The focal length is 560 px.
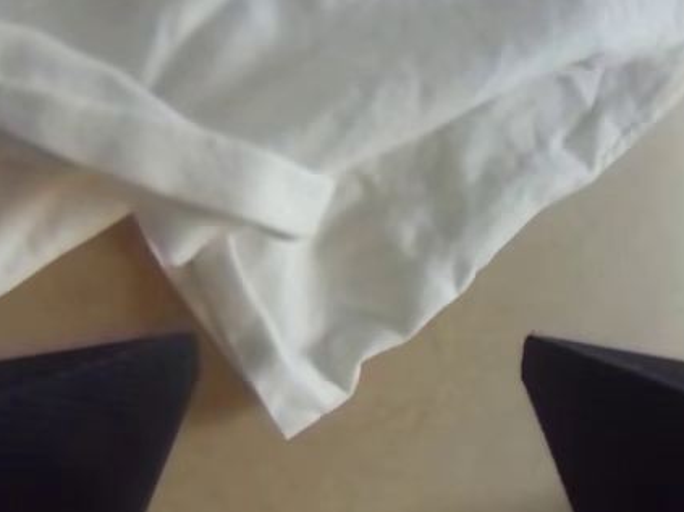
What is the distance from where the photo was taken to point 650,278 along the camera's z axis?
0.867 feet

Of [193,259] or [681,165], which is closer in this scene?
[193,259]

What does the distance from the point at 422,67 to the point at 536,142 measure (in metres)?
0.093

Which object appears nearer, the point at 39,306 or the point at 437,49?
the point at 437,49

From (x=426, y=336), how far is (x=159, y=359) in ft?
0.505

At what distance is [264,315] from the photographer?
20.8cm

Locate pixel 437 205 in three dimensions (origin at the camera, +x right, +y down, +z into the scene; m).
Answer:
(0.037, -0.019, 0.212)

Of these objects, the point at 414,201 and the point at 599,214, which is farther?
the point at 599,214

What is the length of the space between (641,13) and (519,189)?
0.280ft

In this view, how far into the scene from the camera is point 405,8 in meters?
0.150

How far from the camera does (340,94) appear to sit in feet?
0.489

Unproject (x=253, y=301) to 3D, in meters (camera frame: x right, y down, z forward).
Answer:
(-0.033, 0.017, 0.207)

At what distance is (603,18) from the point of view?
157mm

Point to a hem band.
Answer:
(122, 126)

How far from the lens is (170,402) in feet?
0.323

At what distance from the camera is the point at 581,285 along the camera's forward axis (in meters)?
0.250

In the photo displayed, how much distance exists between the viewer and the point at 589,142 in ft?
0.745

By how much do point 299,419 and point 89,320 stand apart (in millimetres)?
88
